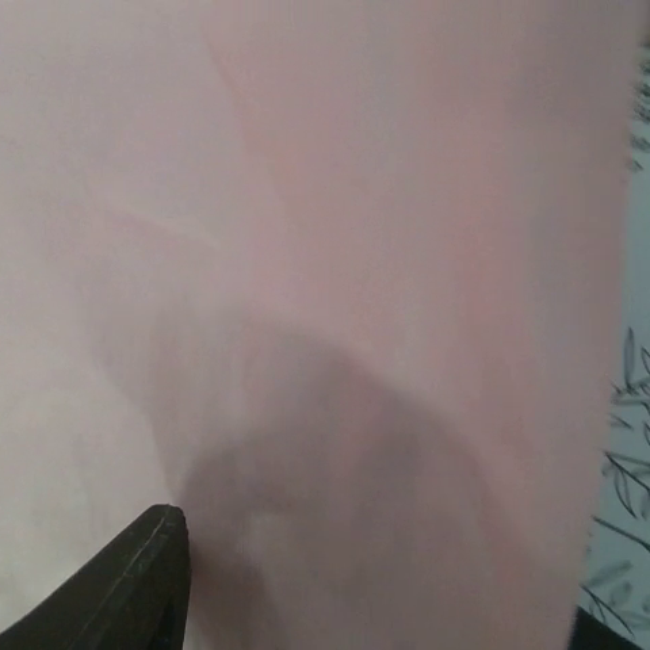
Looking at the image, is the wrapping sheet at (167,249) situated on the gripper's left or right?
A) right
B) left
B)
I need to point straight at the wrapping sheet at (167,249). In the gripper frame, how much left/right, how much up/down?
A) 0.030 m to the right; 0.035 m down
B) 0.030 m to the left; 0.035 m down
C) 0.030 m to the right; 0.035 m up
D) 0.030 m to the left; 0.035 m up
D)
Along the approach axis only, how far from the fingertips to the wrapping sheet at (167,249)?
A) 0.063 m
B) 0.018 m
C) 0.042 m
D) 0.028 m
C)
